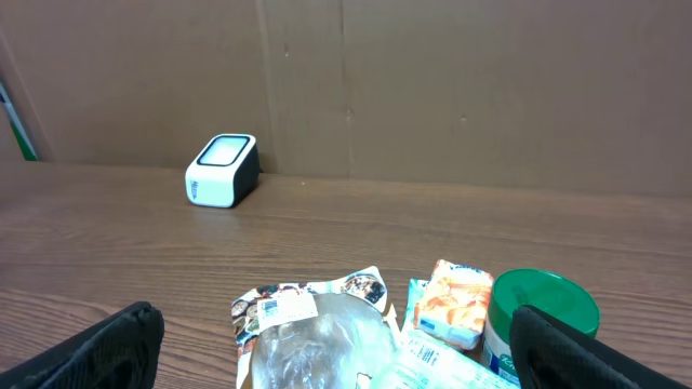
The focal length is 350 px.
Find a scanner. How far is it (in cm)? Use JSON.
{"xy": [222, 171], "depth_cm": 55.9}
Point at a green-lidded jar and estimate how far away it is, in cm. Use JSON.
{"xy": [557, 290], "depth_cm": 24.5}
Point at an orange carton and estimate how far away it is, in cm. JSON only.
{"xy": [454, 303], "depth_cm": 28.6}
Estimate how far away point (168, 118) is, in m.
0.732
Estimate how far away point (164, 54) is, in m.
0.671
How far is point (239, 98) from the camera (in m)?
0.666
